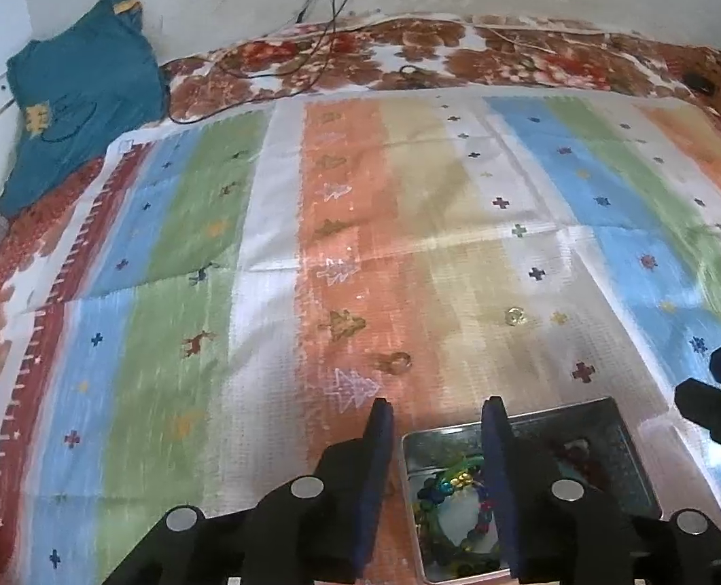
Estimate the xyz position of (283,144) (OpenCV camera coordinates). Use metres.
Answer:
(-0.119, -0.215, 0.582)

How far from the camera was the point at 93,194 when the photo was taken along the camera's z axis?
0.59 meters

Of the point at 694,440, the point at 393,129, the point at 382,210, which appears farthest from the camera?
the point at 393,129

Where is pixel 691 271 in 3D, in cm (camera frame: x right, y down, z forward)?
(36.8, -2.9, 36.2)

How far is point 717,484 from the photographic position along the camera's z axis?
0.20 meters

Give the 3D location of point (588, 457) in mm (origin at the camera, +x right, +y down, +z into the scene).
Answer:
(156, 117, 245)

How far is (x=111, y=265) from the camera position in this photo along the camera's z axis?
458mm

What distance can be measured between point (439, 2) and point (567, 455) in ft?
3.30

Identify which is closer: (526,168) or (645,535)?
(645,535)

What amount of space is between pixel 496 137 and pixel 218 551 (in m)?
0.61

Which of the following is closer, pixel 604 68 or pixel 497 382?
pixel 497 382

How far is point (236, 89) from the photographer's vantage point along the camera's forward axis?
766mm

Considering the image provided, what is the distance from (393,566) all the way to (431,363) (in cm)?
16.3

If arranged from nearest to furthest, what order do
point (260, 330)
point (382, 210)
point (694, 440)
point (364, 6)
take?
point (694, 440)
point (260, 330)
point (382, 210)
point (364, 6)

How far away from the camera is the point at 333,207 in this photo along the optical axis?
47.7 cm

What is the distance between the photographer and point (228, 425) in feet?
0.99

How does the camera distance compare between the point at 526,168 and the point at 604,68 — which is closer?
the point at 526,168

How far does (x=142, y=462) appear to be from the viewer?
28.5 centimetres

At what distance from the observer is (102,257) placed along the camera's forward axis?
472 millimetres

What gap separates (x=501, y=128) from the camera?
583 millimetres

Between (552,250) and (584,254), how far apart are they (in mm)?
35

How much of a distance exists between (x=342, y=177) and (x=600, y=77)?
0.67 metres

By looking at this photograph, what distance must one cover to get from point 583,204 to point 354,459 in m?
0.47
